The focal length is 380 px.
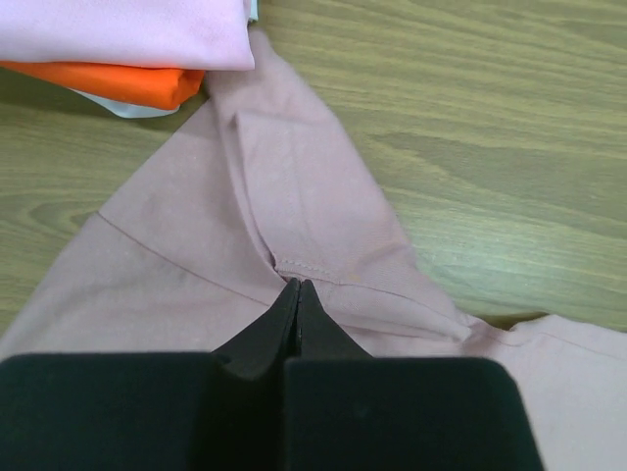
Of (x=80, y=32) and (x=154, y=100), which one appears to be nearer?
(x=80, y=32)

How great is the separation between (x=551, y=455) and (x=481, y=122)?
0.211 metres

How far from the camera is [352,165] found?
0.221 meters

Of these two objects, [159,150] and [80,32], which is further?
[159,150]

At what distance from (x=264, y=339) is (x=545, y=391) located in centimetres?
22.4

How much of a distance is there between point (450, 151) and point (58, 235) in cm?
23.8

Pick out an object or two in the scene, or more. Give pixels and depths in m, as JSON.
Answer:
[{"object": "orange tee", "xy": [119, 83], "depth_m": 0.168}]

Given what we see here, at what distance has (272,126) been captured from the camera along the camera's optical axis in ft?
0.709

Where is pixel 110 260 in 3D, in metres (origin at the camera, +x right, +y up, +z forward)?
(-0.115, -0.011, 0.214)

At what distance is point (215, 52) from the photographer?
0.177 m

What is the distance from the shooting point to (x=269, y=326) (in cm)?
9.7

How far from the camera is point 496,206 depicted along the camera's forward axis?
9.24 inches

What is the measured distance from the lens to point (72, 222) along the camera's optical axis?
8.77 inches

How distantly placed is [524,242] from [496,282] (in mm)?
30

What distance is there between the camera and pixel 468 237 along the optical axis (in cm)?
23.4

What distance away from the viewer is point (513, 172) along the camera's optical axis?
0.772 ft

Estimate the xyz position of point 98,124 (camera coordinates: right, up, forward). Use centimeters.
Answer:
(-12.8, 6.8, 22.3)

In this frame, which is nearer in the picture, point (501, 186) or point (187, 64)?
point (187, 64)
